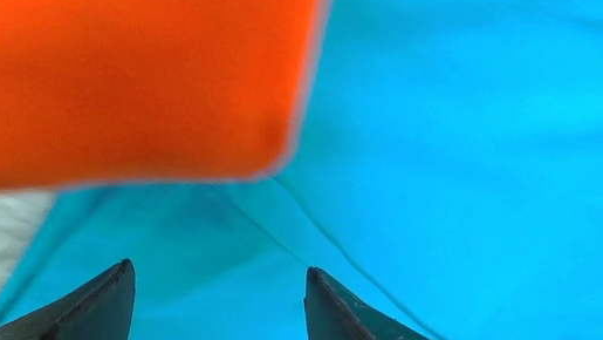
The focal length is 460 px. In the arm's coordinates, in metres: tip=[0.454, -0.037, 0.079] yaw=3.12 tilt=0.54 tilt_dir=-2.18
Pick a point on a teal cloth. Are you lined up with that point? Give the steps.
Teal cloth: pixel (451, 114)
Where the gripper would land: (180, 203)
Offset right in the image ≈ 0.133 m
Offset up in the image ≈ 0.034 m
Image right, in the arm's axes = (cos(yaw), sin(yaw)) = (cos(3.12), sin(3.12)) = (-1.000, 0.022)
Image up, in the arm's axes = (-sin(yaw), cos(yaw)) = (-0.022, -1.000)
Move = offset right × image right + offset up × image up = 0.133 × (-1.000, 0.022) + 0.034 × (-0.022, -1.000) = (-0.134, -0.031) m
Target = tip + move = (0.454, -0.037) + (-0.134, -0.031) = (0.320, -0.068) m
Distance to move = √((-0.134)² + (-0.031)²) = 0.138 m
Lined up (within 0.02 m)? 0.138 ≥ 0.02, so no
